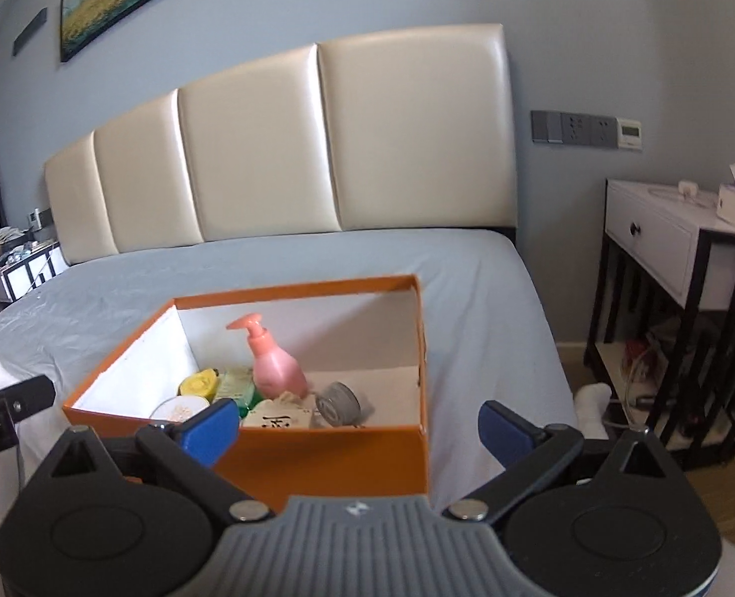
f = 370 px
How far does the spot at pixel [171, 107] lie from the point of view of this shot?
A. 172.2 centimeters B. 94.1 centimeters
B. 94.1 centimeters

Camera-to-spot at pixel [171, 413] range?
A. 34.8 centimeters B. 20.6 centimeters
A. 34.8 centimeters

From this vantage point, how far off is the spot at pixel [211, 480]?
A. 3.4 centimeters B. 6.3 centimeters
B. 6.3 centimeters

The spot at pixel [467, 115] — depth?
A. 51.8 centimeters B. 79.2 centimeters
B. 79.2 centimeters

